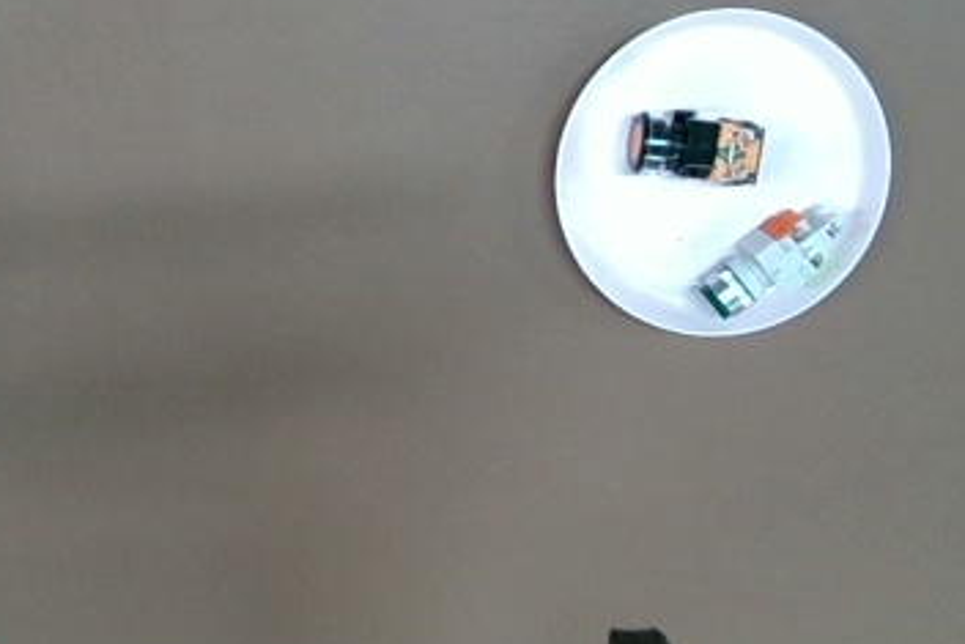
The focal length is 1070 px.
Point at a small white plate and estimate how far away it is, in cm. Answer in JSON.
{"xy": [642, 234], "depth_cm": 61.5}
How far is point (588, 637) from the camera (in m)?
0.679
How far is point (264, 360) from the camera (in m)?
0.654
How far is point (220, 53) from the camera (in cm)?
61.5
